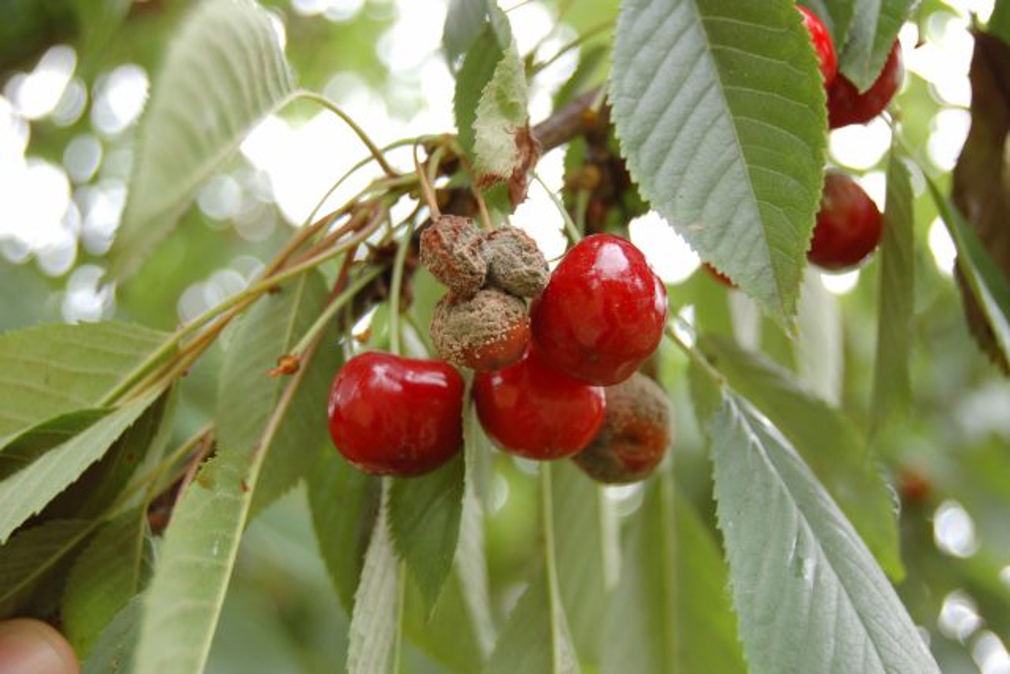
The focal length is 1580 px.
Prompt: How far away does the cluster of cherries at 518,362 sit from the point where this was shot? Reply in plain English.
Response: Around 249 mm.

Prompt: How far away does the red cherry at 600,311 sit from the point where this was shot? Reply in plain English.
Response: Around 230 mm.

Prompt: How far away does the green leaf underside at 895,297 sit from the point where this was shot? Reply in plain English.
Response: Around 289 mm.

